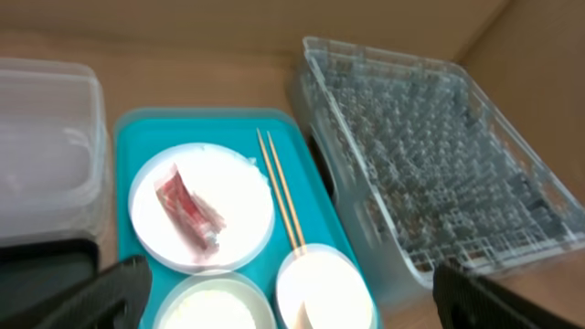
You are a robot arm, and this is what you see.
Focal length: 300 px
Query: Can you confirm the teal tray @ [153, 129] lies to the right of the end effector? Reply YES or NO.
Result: NO.
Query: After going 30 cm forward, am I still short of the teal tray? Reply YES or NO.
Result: YES.
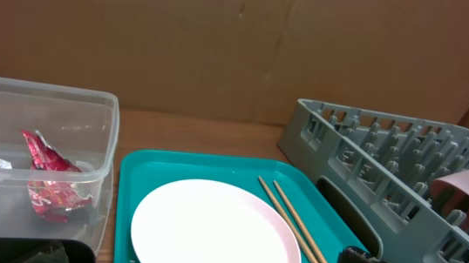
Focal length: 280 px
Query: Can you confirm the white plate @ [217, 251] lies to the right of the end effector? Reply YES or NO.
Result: YES.
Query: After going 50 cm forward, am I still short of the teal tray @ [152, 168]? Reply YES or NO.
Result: NO.
